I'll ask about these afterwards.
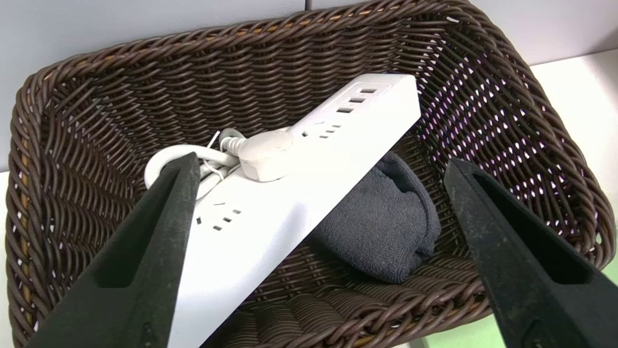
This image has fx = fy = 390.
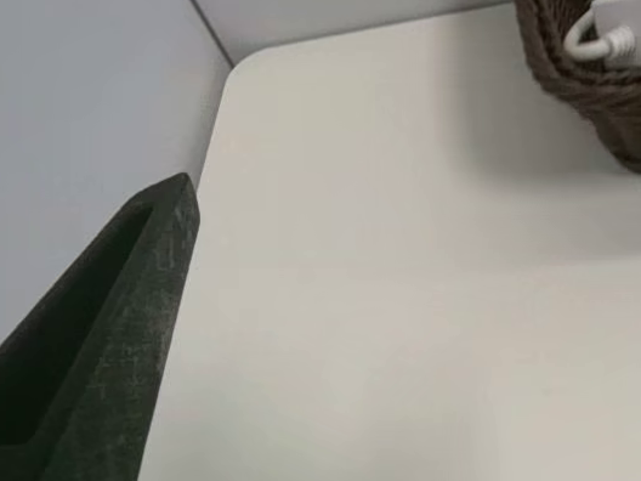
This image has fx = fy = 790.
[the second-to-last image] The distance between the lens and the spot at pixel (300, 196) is 20.3 centimetres.
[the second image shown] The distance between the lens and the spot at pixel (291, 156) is 50.0 centimetres.
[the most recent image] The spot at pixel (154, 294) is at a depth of 10.7 centimetres.
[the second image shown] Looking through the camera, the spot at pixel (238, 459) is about 38.7 centimetres away.
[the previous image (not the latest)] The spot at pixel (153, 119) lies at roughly 27.7 centimetres from the camera.
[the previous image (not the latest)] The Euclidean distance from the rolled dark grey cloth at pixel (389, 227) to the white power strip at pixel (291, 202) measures 7.4 centimetres.
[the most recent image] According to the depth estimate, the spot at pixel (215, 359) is 42.8 centimetres from the camera.
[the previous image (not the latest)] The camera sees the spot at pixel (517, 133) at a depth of 24.7 centimetres.
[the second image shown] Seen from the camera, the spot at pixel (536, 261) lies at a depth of 38.8 centimetres.
